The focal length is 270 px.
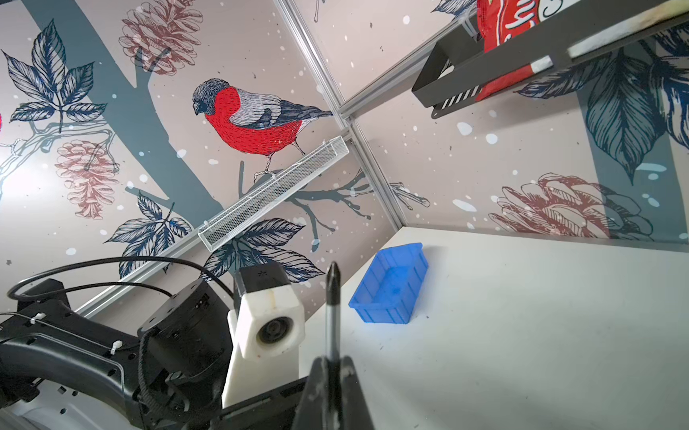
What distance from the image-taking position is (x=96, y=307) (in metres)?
0.573

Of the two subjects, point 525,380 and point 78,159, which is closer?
point 525,380

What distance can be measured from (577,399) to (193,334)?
0.430 meters

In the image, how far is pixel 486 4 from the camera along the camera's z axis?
37.2 centimetres

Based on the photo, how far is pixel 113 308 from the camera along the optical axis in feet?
1.983

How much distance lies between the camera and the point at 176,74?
0.663m

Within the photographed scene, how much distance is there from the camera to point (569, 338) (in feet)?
1.268

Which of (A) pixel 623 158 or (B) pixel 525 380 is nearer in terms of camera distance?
(B) pixel 525 380

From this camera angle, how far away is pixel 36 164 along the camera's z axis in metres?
0.544

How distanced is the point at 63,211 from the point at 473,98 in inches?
33.07

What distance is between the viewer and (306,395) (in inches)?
2.90

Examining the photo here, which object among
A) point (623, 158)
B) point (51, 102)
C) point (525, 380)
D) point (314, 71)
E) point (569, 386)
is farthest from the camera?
point (314, 71)

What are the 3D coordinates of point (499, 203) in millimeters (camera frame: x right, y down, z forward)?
(363, -25, 649)

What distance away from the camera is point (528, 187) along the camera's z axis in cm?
57.6

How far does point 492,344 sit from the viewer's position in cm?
43.5

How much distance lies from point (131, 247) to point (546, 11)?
84.9 centimetres

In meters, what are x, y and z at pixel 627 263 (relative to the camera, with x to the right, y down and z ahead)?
(0.434, 0.070, 0.430)

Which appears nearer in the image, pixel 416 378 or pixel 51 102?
pixel 416 378

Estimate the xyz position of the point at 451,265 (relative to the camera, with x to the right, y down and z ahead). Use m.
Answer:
(0.249, 0.110, 0.639)

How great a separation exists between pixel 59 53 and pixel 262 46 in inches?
17.84

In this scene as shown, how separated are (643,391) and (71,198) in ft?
3.276

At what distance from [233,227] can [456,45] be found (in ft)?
2.031

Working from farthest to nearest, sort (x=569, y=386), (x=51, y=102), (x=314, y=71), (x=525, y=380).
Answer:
(x=314, y=71) → (x=51, y=102) → (x=525, y=380) → (x=569, y=386)
